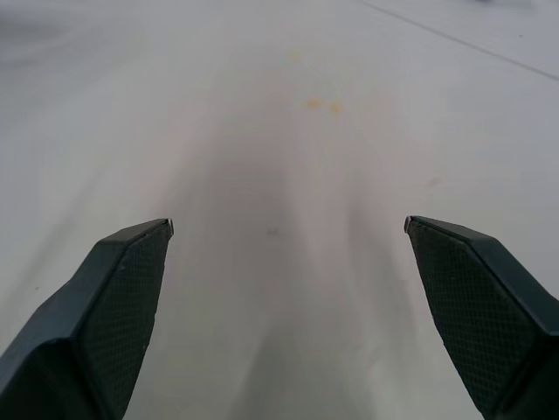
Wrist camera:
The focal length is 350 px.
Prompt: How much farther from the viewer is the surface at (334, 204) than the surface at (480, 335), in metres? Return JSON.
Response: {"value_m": 0.102}

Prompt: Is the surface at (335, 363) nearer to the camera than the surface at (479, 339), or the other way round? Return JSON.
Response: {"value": "surface at (479, 339)"}

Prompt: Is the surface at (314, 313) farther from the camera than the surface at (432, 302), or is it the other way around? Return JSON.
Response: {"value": "surface at (314, 313)"}

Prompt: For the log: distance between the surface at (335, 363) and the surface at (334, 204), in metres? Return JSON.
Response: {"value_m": 0.076}

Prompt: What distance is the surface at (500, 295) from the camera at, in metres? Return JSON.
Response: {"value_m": 0.063}

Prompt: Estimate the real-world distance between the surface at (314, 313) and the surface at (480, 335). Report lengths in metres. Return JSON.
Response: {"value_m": 0.071}

